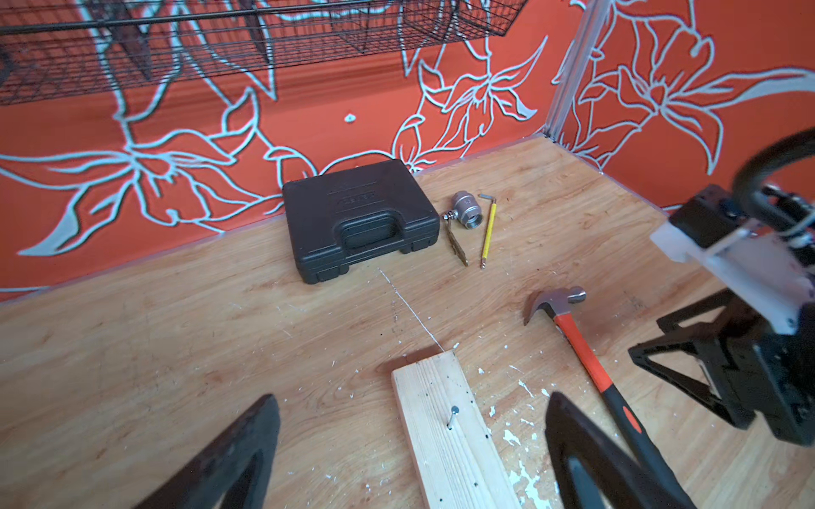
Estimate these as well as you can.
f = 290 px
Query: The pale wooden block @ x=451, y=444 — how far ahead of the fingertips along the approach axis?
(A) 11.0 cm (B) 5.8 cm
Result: (A)
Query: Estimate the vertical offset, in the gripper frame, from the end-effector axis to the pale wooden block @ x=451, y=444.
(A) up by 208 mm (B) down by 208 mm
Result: (B)
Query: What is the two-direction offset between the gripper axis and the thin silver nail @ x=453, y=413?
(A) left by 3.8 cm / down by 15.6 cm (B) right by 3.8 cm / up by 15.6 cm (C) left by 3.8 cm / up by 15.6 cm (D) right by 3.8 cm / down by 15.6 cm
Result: (D)
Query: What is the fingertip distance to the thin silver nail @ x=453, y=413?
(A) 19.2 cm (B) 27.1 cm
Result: (A)
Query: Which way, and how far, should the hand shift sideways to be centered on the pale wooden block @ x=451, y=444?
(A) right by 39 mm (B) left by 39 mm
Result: (A)
